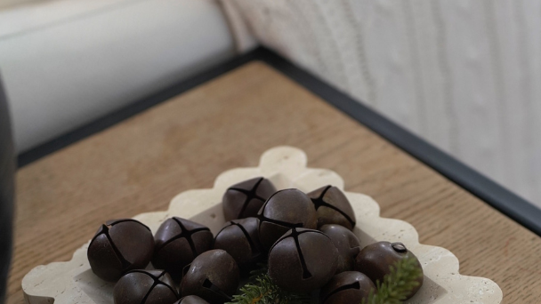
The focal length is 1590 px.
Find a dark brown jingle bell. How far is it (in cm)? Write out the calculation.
Position in the image: (302, 260)
Opposite edges: (267, 273), (336, 249)
Apparent size = sqrt((336 - 267)**2 + (273 - 249)**2) = 73 px
Physical size ~ 4.5 cm
Distance = focal length * physical size / apparent size = 1590 * 4.5 / 73 = 98.0 cm
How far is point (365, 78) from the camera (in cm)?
144.7
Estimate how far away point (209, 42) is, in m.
1.390
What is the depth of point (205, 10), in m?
1.397
